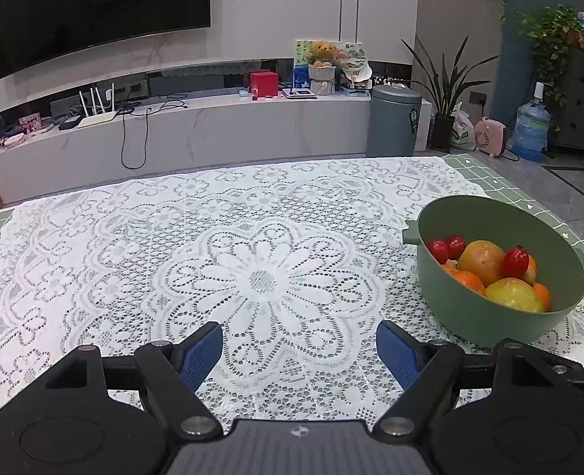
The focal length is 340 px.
Please report the distance between the lens and the spot at <485, 65>. Round it.
Answer: Around 187 cm.
In three-dimensional space, how far apart are the spot at <69, 301> and the spot at <266, 112>? Round it.
Answer: Around 140 cm.
Is the spot at <266, 112> less than 270 cm out from the lens?
Answer: Yep.
Give me the range from the camera to the spot at <485, 263>. Round it.
Answer: Around 31 cm.
At what distance from the camera does the spot at <69, 301> appear? Round it.
Answer: Around 32 cm.
